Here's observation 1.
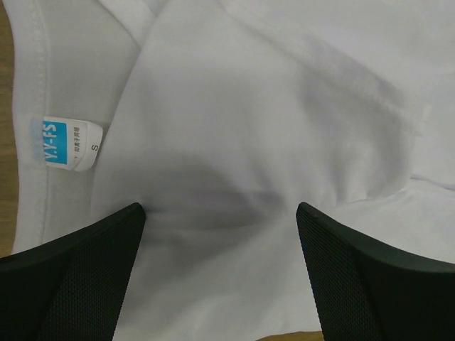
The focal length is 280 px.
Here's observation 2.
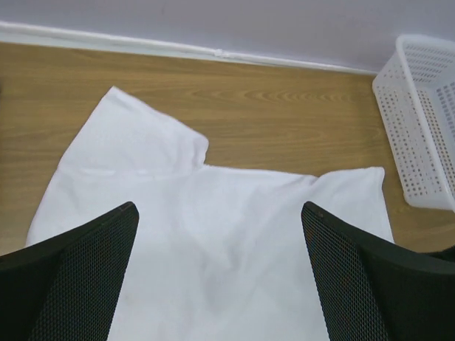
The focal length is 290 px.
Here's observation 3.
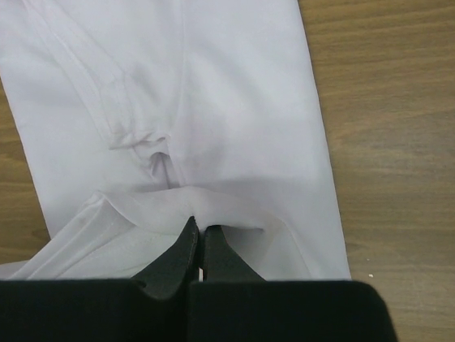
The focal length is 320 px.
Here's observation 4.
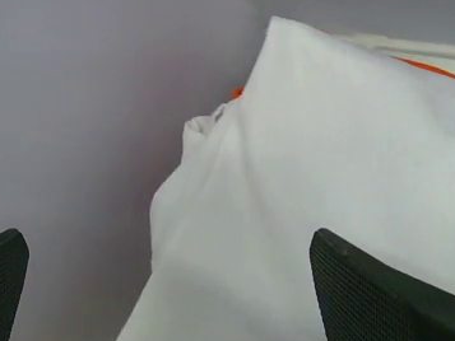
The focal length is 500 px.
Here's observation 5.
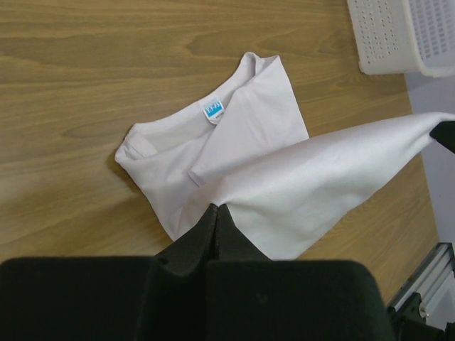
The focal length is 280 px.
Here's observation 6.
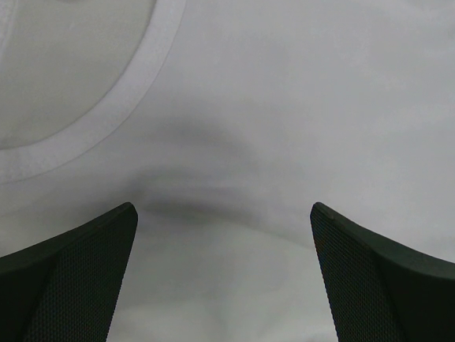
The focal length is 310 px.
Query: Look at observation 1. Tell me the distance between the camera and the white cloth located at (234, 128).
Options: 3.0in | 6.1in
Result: 6.1in
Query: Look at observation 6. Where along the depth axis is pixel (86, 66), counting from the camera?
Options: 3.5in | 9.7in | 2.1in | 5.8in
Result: 5.8in
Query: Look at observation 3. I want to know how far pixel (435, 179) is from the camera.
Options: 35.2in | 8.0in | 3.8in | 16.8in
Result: 8.0in
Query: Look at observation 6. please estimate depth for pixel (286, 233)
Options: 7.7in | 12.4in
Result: 7.7in
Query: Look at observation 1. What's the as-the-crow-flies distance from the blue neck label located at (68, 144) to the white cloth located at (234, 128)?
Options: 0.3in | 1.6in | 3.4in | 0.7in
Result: 3.4in
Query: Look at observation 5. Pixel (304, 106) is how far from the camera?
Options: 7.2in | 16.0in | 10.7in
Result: 16.0in
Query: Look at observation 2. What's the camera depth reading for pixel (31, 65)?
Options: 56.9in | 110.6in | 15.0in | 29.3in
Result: 15.0in
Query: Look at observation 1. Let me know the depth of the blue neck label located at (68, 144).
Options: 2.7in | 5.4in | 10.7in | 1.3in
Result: 5.4in
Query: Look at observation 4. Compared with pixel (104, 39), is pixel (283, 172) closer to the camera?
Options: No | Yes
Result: Yes
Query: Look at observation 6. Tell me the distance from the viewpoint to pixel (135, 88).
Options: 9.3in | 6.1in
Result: 6.1in
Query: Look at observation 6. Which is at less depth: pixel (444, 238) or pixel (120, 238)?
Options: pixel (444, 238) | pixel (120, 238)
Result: pixel (120, 238)
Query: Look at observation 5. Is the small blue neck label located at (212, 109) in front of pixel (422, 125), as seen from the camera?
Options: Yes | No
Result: No
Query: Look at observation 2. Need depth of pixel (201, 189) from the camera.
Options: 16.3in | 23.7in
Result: 16.3in
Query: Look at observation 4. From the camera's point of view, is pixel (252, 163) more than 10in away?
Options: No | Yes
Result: No
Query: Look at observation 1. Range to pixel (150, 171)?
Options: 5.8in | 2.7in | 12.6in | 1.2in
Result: 5.8in
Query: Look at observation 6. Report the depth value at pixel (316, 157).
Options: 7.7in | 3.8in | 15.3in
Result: 7.7in
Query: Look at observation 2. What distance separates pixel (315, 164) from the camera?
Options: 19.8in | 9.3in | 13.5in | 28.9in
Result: 19.8in
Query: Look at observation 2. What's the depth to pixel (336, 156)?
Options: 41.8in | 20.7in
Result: 20.7in
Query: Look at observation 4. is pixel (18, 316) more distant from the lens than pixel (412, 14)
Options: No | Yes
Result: No
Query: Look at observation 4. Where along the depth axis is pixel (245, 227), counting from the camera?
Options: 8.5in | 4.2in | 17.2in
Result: 8.5in
